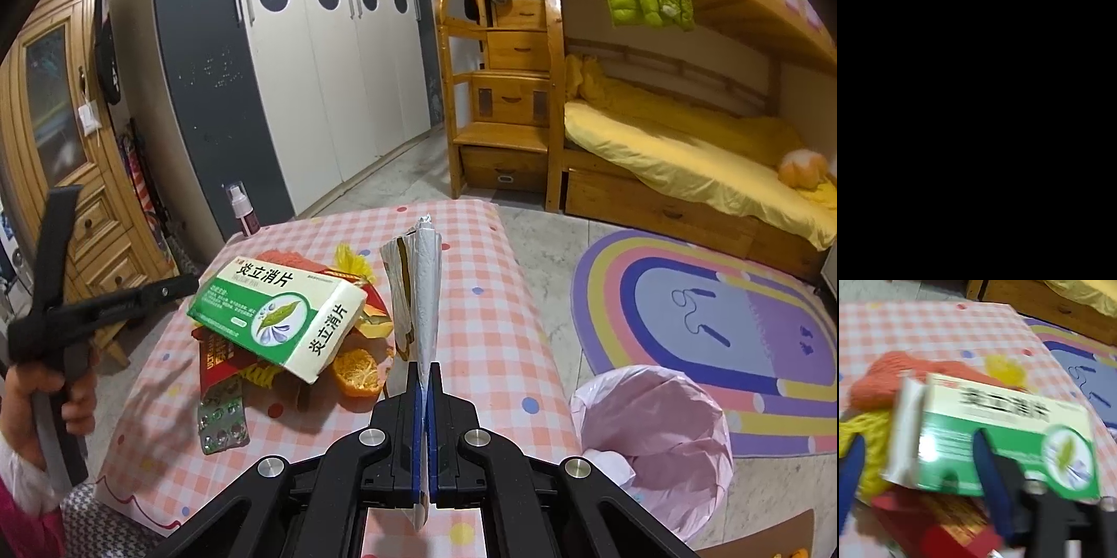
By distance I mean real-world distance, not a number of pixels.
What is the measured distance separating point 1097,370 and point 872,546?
137.8cm

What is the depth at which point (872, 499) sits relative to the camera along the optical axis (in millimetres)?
149

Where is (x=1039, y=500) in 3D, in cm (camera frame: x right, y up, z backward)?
(2.0, -2.6, -8.0)

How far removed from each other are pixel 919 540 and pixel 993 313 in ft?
1.207

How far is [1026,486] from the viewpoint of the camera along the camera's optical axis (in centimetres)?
8.7

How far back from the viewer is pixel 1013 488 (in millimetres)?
86

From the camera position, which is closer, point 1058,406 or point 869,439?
point 869,439

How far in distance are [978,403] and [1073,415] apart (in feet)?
0.289

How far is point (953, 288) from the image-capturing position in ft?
4.284

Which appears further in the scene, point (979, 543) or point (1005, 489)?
point (979, 543)

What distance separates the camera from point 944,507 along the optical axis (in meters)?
0.161

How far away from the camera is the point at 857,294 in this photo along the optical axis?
1029 mm

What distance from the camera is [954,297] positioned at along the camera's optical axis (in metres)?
1.245

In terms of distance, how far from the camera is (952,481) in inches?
5.51

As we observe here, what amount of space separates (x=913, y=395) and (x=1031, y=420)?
0.275 ft

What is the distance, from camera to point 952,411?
0.524ft

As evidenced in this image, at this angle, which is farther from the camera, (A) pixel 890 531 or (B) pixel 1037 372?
(B) pixel 1037 372

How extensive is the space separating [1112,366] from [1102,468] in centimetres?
132.8

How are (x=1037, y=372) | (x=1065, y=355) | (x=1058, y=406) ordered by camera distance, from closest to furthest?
1. (x=1058, y=406)
2. (x=1037, y=372)
3. (x=1065, y=355)

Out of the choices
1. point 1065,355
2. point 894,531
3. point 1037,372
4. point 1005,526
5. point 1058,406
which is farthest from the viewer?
point 1065,355

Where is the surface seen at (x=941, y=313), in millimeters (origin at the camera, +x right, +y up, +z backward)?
(-50, 154, -363)

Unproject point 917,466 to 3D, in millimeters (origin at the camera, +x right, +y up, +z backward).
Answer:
(-32, -26, -137)

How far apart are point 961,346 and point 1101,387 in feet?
3.575
